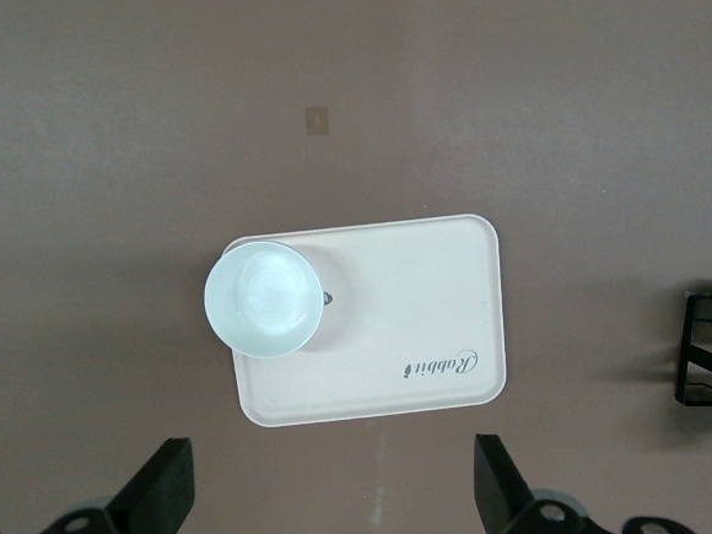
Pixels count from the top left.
From where the picture was taken, point (581, 351) is about 0.545 m away.
Point (441, 60) lies at roughly 0.499 m from the camera.
The distance separating point (284, 435) and point (581, 351) is roughly 0.359 m.
The z-distance from the camera to point (345, 212) is 0.522 m.
Looking through the camera, point (65, 357) is about 0.544 m away.
